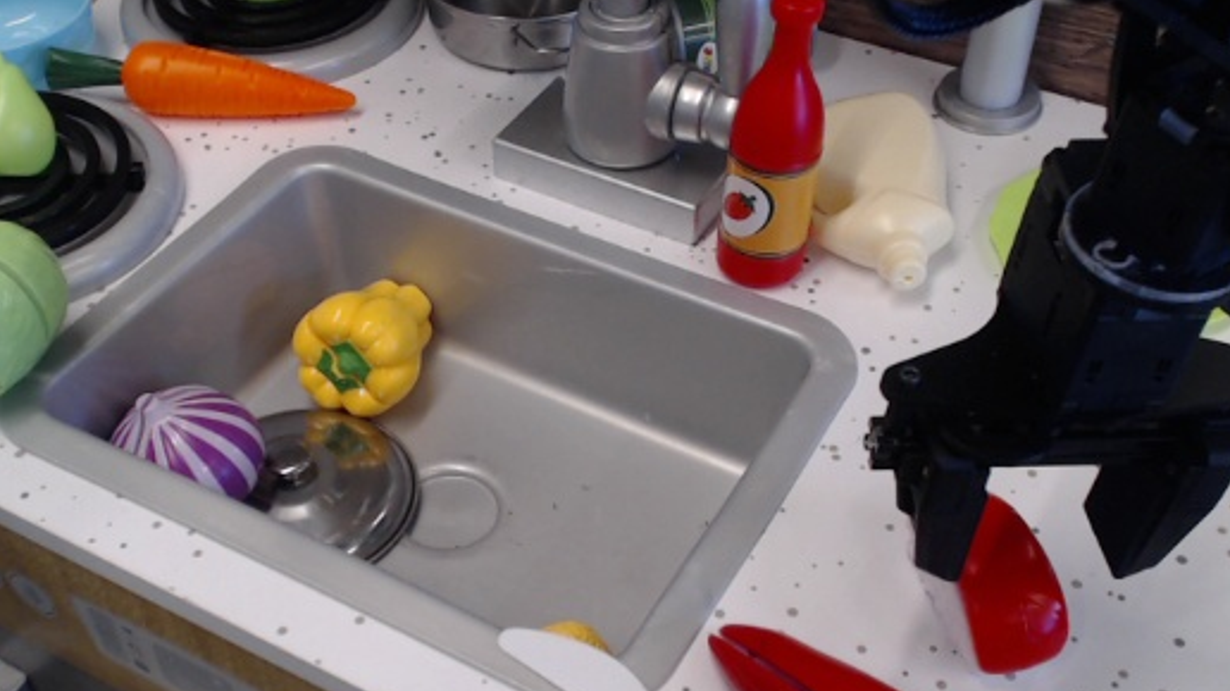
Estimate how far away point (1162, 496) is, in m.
0.368
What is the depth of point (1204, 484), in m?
0.359
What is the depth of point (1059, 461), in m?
0.362
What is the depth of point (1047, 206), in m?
0.338
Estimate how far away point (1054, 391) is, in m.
0.337
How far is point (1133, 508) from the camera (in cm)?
38.4
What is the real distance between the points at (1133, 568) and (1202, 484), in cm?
3.7
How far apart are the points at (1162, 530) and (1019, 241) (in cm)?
8.5
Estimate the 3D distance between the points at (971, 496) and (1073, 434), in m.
0.031
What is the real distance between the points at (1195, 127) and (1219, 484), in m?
0.113
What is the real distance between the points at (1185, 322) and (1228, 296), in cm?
1.6
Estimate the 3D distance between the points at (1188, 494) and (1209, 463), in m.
0.012
